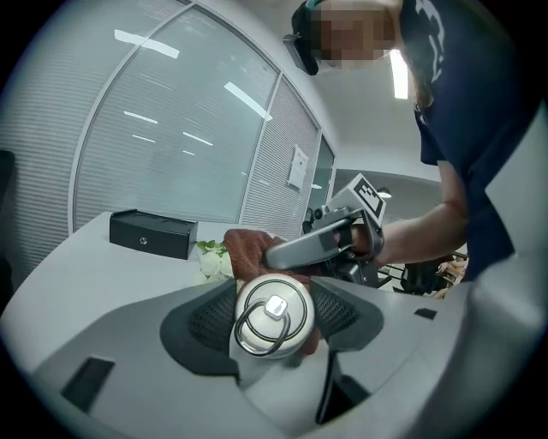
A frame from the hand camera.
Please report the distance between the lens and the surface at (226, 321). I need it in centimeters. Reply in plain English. The distance from the camera to the surface at (226, 321) is 7 cm.
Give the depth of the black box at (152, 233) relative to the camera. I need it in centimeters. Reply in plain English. Relative to the camera, the black box at (152, 233) sits at a depth of 26 cm.
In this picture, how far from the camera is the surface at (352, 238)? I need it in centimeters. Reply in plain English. The camera is separated from the surface at (352, 238) by 14 cm.
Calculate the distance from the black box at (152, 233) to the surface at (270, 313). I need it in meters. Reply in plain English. Measured point to point, the black box at (152, 233) and the surface at (270, 313) are 0.36 m apart.
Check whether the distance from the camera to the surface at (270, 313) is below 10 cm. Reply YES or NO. YES
